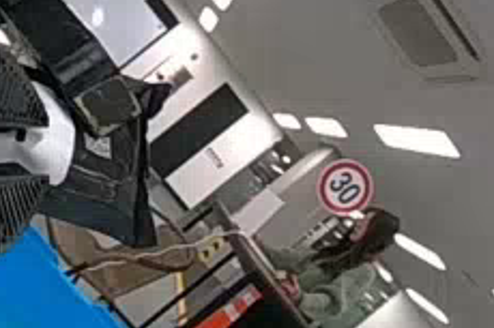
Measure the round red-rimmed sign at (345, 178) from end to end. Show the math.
Real span ≈ 45.1 cm
Edge pixels: (345, 159), (345, 213)
Span in the image = 213 − 159 = 54 px
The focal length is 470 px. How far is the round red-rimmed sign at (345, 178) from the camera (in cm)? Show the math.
Distance = focal length × real span ÷ span in the image = 470 × 45.1 ÷ 54 = 392.5 cm
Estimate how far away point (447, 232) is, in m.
5.13
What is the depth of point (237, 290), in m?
1.76
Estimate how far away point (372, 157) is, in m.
5.59
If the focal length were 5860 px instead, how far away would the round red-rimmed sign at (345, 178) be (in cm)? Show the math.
Distance = focal length × real span ÷ span in the image = 5860 × 45.1 ÷ 54 = 4894.2 cm
